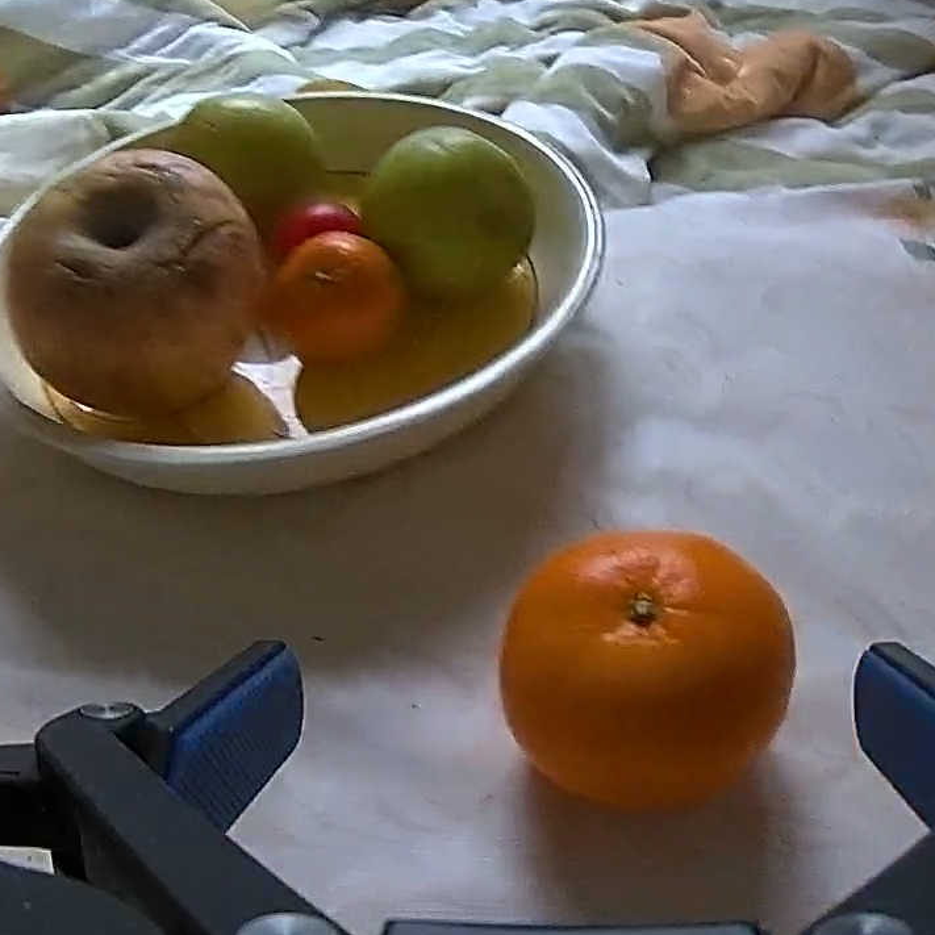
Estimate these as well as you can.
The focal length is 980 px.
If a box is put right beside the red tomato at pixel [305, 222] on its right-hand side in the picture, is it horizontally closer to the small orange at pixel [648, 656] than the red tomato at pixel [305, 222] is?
Yes

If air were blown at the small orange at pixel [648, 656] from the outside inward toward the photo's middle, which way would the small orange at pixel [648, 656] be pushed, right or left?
Left

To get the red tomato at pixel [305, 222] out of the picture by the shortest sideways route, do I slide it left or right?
Left

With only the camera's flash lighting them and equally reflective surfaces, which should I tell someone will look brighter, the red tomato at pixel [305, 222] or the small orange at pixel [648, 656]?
The small orange

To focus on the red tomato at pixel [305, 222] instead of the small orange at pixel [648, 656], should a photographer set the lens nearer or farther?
Farther

